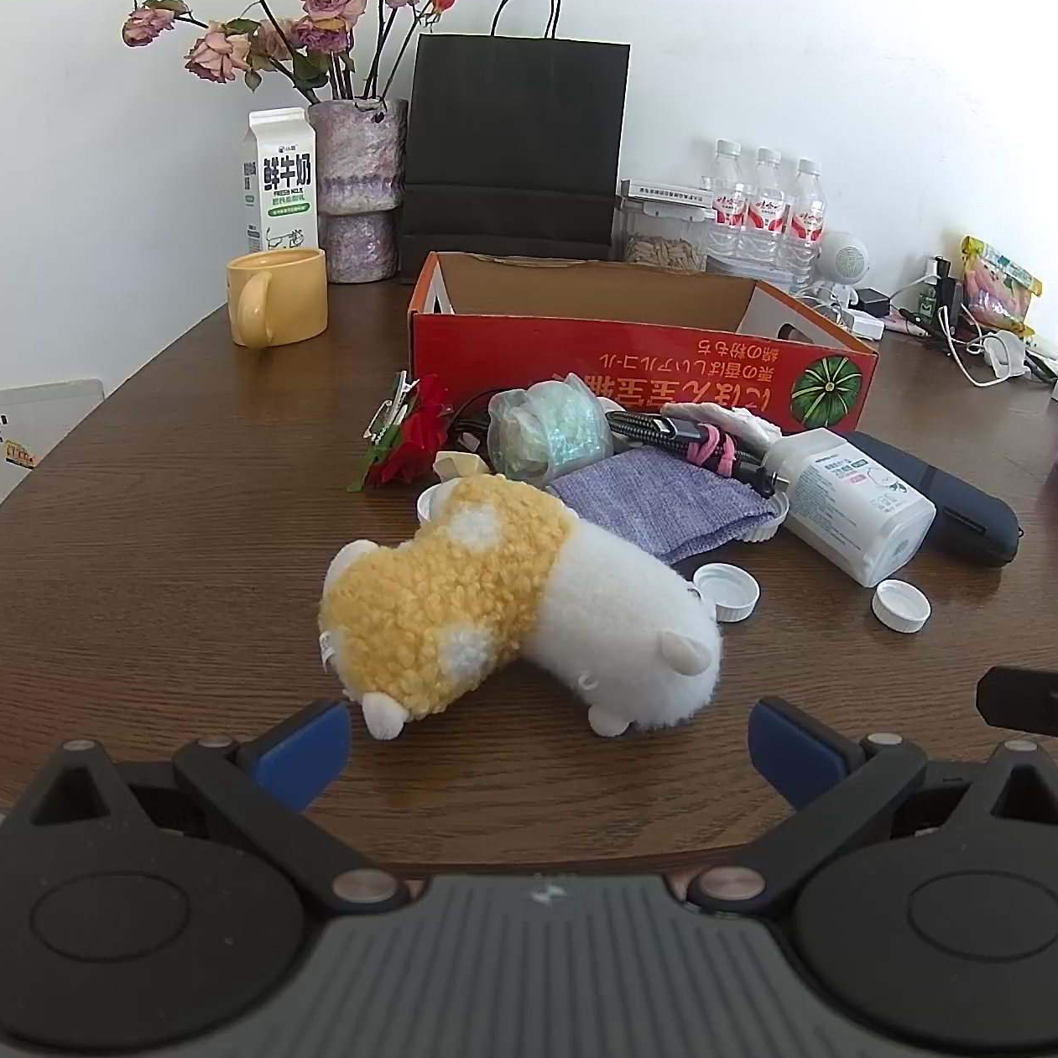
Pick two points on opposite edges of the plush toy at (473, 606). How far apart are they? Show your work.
Real span ≈ 12.5 cm
Opposite edges: (320, 608), (704, 604)
Span in pixels = sqrt((704 - 320)^2 + (608 - 604)^2) = 384 px
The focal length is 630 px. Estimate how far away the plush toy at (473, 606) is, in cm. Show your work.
Depth = focal length * real span / span in pixels = 630 * 12.5 / 384 = 20.5 cm
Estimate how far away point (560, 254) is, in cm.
70.8
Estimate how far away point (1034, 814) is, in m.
0.067
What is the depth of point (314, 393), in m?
0.425
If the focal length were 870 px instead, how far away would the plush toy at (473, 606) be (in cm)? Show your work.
Depth = focal length * real span / span in pixels = 870 * 12.5 / 384 = 28.3 cm
